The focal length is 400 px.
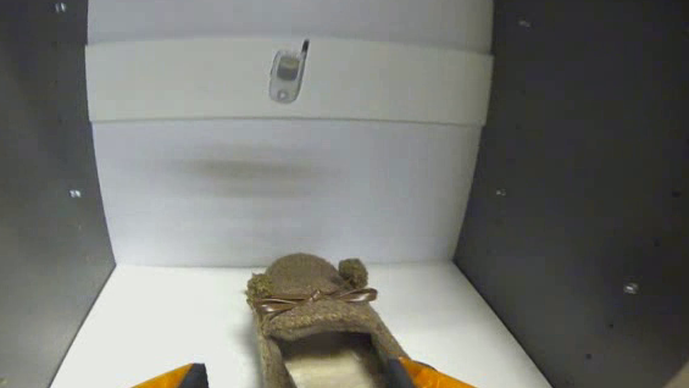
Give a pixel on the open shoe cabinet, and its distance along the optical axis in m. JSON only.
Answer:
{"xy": [145, 322], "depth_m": 0.267}

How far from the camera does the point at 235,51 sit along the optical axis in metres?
0.279

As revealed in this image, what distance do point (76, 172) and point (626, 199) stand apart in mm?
370

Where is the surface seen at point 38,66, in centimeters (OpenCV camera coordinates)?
(-18.7, -9.4, 18.3)

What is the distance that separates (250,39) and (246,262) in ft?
0.742

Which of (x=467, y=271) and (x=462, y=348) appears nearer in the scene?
(x=462, y=348)

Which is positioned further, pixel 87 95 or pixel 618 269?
pixel 87 95

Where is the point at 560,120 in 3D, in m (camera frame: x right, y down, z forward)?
(0.151, -0.059, 0.245)

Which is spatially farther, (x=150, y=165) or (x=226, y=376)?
(x=150, y=165)

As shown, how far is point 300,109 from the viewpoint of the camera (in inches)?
12.16

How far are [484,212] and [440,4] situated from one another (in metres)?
0.212

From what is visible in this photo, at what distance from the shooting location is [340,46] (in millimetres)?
294

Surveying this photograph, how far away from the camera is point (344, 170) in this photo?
1.112 feet

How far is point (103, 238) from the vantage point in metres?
0.304

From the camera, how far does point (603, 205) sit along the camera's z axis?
0.687ft

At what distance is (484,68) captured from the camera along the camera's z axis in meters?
0.321

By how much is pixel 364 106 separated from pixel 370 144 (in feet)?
0.122

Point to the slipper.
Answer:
(326, 383)

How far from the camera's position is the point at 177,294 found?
310mm
